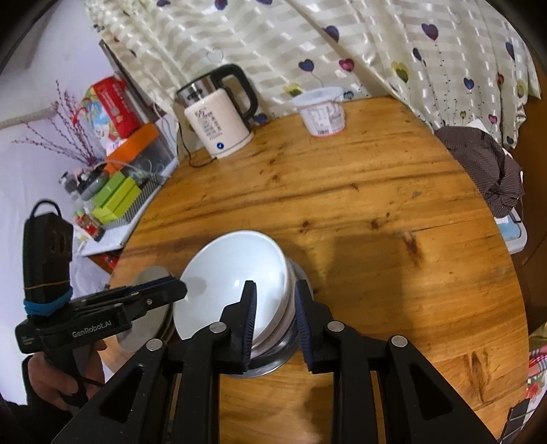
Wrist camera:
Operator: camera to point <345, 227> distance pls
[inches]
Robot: 9.7 in
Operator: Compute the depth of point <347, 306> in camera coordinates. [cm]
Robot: 18.6 cm
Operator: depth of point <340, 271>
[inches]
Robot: 8.4 in
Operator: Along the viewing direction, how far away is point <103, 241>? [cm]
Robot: 64.6 cm
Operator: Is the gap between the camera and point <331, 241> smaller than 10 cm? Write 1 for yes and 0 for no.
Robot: 0
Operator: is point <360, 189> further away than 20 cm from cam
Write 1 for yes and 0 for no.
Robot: 1
